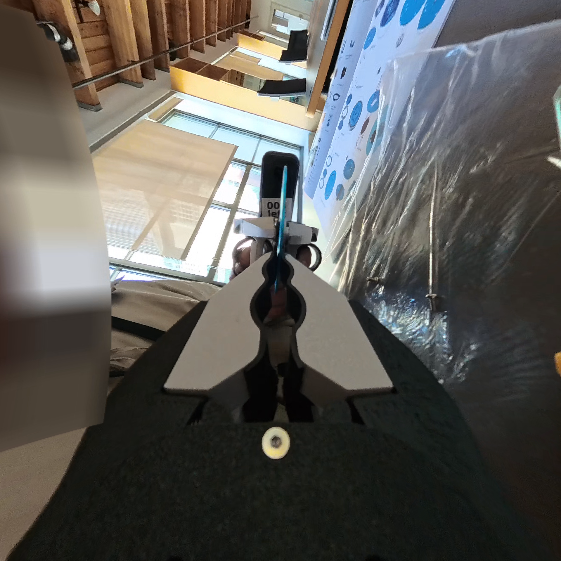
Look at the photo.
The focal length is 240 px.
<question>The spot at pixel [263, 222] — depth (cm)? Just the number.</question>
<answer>17.4</answer>
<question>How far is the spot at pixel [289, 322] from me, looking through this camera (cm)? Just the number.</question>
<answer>33.3</answer>
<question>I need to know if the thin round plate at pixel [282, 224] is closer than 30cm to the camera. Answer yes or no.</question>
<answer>Yes</answer>
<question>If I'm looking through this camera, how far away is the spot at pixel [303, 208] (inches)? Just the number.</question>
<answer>19.1</answer>
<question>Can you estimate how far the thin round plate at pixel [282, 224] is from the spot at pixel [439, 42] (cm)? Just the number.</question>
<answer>14.9</answer>
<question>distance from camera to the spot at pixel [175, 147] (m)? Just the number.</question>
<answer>3.114</answer>
